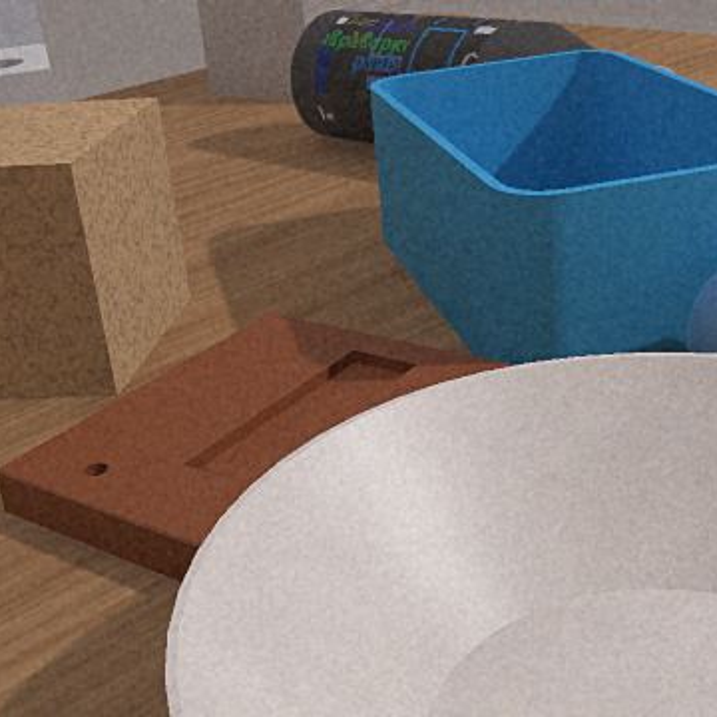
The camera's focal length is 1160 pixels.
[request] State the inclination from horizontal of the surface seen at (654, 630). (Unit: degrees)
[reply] 0 degrees.
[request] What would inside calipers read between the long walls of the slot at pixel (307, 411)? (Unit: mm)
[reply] 20 mm.
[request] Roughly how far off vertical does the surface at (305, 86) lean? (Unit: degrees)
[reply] 3 degrees.
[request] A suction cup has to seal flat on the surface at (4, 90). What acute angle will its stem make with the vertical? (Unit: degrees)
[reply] 90 degrees.
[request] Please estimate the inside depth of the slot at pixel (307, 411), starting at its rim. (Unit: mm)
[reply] 4 mm.
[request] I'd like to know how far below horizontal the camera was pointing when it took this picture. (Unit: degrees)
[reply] 25 degrees.
